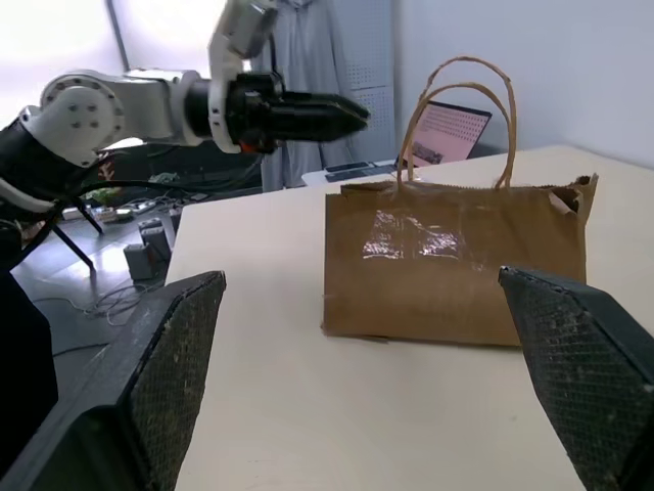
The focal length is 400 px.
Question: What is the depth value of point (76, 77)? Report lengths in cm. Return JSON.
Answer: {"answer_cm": 30.5}

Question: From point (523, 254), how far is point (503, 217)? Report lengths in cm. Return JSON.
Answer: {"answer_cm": 3.3}

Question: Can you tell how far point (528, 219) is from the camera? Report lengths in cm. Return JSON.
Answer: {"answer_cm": 31.2}

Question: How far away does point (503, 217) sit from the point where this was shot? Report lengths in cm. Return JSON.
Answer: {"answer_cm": 31.8}

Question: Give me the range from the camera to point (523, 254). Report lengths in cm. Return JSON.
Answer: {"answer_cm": 31.5}

